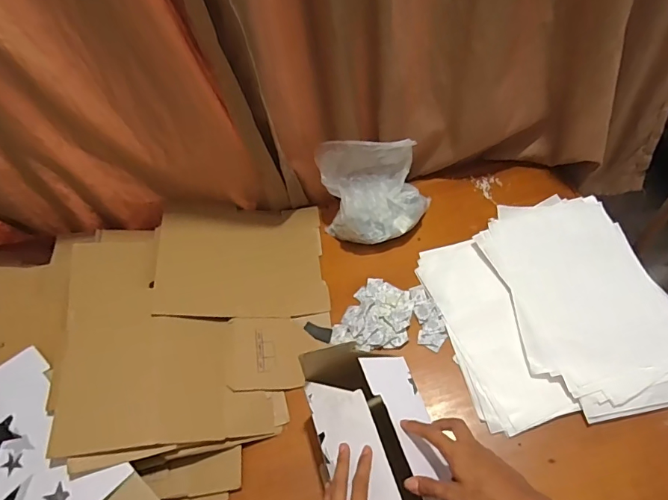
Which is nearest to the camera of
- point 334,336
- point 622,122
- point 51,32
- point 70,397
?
point 51,32

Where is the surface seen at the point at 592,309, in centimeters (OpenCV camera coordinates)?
(46.0, 10.6, 75.6)

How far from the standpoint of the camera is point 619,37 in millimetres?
666

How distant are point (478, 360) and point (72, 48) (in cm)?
76.1

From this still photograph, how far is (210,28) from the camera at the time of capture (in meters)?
0.628

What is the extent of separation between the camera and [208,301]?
2.741 feet

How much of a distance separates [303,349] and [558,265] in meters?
0.498

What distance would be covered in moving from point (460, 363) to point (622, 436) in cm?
26.5

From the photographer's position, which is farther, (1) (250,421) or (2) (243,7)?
(1) (250,421)

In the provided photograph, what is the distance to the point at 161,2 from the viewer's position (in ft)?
2.015

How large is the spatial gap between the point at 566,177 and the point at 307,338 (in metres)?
0.652

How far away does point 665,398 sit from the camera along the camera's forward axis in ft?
2.151

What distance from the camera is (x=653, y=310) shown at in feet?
2.416

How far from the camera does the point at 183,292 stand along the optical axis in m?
0.837

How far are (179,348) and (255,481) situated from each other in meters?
0.245

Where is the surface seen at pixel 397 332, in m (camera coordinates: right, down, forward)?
(0.116, 0.149, 0.792)

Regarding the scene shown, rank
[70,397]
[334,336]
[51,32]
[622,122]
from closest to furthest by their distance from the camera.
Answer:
[51,32] → [70,397] → [334,336] → [622,122]

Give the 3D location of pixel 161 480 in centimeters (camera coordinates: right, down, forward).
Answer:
(-25.9, 35.0, 69.2)

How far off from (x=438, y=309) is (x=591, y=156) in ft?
1.456

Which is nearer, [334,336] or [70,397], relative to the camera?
[70,397]

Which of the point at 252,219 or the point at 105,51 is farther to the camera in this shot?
the point at 252,219

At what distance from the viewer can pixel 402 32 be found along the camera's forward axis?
2.412 ft

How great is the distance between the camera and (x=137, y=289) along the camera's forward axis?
823mm
